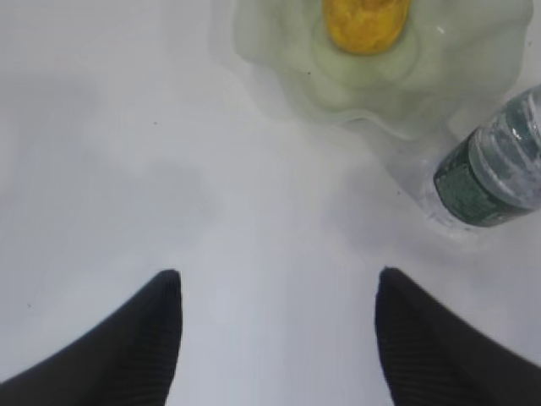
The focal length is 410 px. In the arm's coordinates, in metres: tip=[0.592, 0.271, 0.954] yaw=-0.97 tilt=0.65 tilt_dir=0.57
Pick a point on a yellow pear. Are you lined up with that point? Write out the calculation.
Yellow pear: pixel (365, 27)
Going straight down, the gripper lands at: (269, 305)
Offset right in the image ≈ 0.069 m
Offset up in the image ≈ 0.196 m
Image right, in the arm's axes = (cos(yaw), sin(yaw)) = (cos(-0.97), sin(-0.97)) = (0.565, -0.825)
Image up, in the arm's axes = (-sin(yaw), cos(yaw)) = (0.825, 0.565)
Move = offset right × image right + offset up × image up = 0.069 × (0.565, -0.825) + 0.196 × (0.825, 0.565) = (0.201, 0.054) m
Target = tip + move = (0.592, 0.271) + (0.201, 0.054) = (0.793, 0.325) m
Distance to move = √(0.201² + 0.054²) = 0.208 m
Lined up (within 0.02 m)? 0.208 ≥ 0.02, so no
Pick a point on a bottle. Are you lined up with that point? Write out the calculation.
Bottle: pixel (487, 182)
Going straight down, the gripper lands at: (269, 305)
Offset right in the image ≈ 0.119 m
Offset up in the image ≈ 0.066 m
Image right, in the arm's axes = (cos(yaw), sin(yaw)) = (cos(-0.97), sin(-0.97)) = (0.565, -0.825)
Image up, in the arm's axes = (-sin(yaw), cos(yaw)) = (0.825, 0.565)
Move = offset right × image right + offset up × image up = 0.119 × (0.565, -0.825) + 0.066 × (0.825, 0.565) = (0.122, -0.061) m
Target = tip + move = (0.592, 0.271) + (0.122, -0.061) = (0.714, 0.210) m
Distance to move = √(0.122² + (-0.061)²) = 0.136 m
Lined up (within 0.02 m)? 0.136 ≥ 0.02, so no
